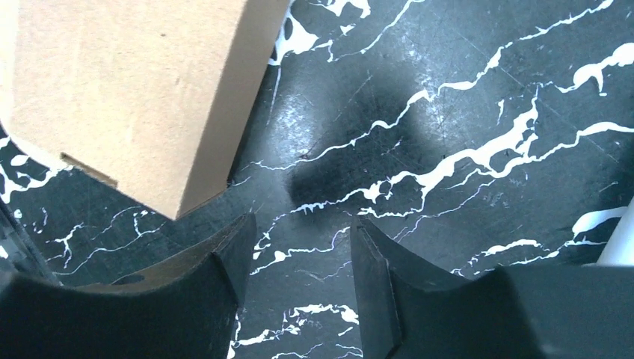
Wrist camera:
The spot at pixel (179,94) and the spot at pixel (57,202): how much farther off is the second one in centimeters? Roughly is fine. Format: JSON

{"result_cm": 10}

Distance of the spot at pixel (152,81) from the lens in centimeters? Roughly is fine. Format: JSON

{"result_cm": 13}

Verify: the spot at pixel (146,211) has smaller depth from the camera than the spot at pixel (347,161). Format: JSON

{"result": false}

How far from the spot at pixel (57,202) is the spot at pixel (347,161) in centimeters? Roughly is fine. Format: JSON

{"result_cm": 20}

